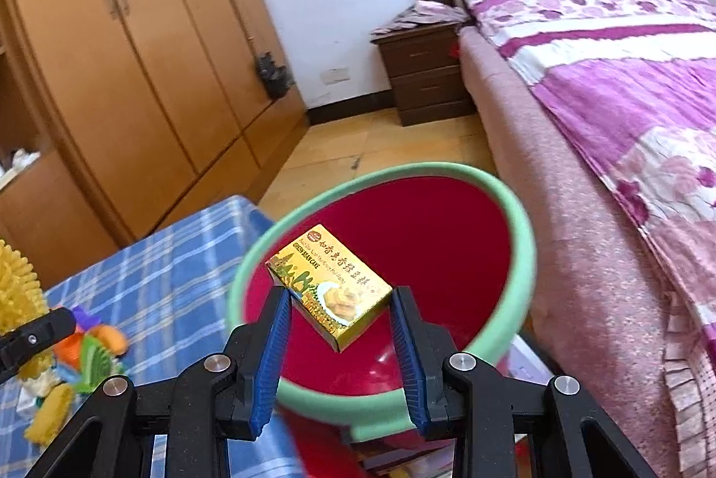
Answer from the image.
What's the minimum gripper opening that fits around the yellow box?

1.1 in

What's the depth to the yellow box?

4.6 in

